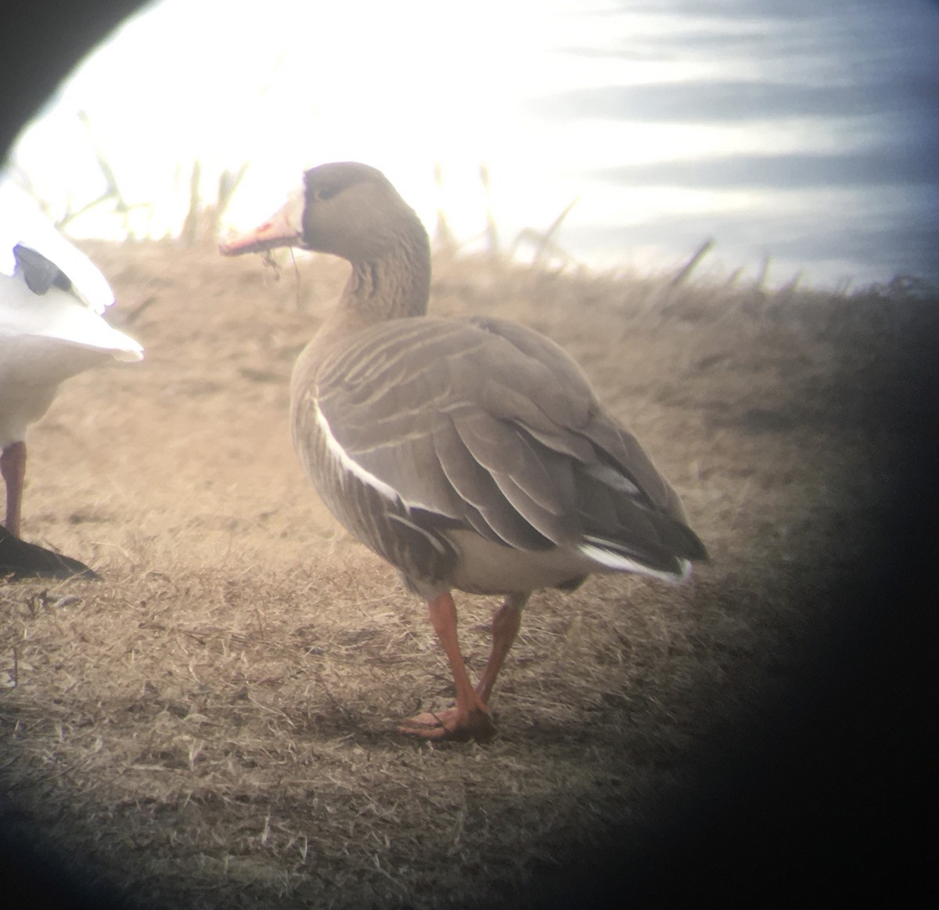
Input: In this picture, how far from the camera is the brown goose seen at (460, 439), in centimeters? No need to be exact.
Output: 97
